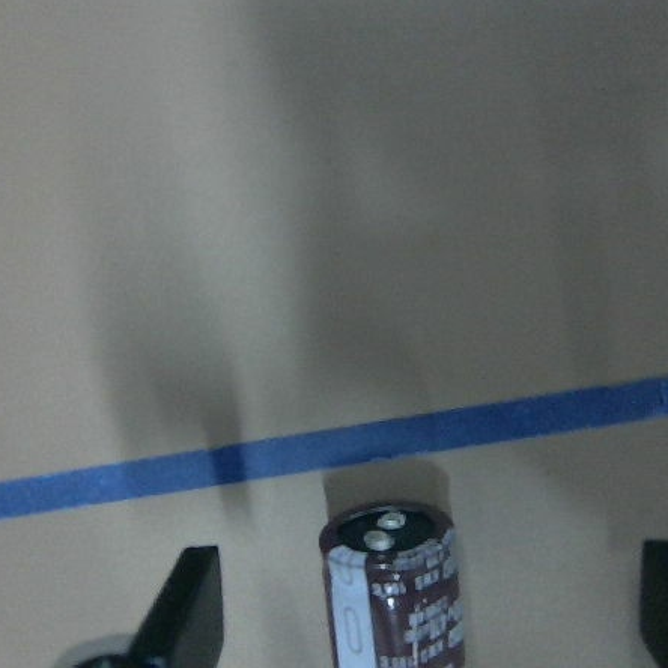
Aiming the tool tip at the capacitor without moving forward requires 8 millimeters to the left and 3 millimeters down.
